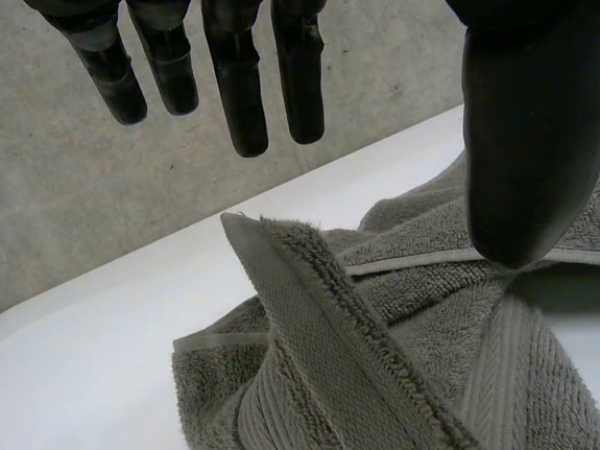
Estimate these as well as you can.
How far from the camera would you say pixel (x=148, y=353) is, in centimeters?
Somewhere near 34.4 cm.
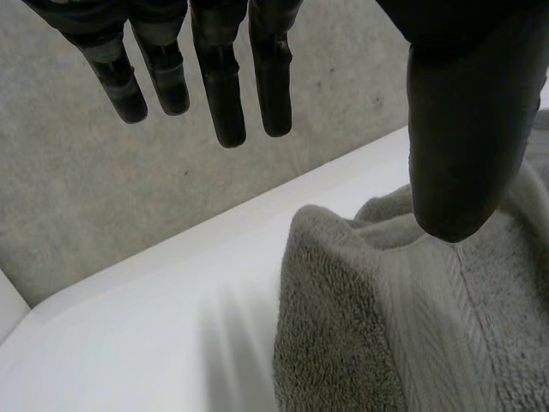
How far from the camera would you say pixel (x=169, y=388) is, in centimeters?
Somewhere near 24.8 cm.
